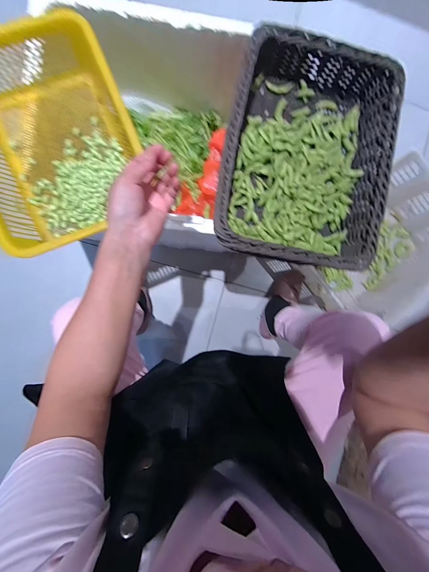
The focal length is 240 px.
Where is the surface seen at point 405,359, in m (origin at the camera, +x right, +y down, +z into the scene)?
(0.194, 0.074, 0.243)

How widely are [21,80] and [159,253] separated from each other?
18.33 inches

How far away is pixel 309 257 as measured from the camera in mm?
424

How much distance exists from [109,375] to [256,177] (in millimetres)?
441

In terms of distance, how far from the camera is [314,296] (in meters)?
0.842

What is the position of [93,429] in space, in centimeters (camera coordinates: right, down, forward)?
(-14.0, 16.6, 27.8)

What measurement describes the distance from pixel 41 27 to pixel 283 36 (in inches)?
15.82

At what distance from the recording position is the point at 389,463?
239 millimetres

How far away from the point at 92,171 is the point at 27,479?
0.457 m

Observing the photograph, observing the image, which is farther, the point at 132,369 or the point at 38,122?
the point at 38,122

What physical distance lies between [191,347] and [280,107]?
67.9 cm

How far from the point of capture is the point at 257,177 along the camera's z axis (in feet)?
1.609

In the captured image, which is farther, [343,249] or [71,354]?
[343,249]

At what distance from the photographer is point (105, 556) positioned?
6.80 inches

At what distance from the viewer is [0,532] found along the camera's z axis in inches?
6.58

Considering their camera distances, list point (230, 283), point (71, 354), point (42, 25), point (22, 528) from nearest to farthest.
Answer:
1. point (22, 528)
2. point (71, 354)
3. point (42, 25)
4. point (230, 283)

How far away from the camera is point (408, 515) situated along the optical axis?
0.197 m

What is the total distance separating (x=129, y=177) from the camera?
27.7cm

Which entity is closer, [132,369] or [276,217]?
[132,369]

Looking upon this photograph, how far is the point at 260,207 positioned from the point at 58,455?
482 millimetres

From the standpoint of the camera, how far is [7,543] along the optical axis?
0.161 meters

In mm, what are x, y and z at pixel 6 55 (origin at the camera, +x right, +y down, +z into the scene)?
(-355, -393, 409)

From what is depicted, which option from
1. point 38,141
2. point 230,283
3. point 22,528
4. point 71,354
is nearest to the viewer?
point 22,528
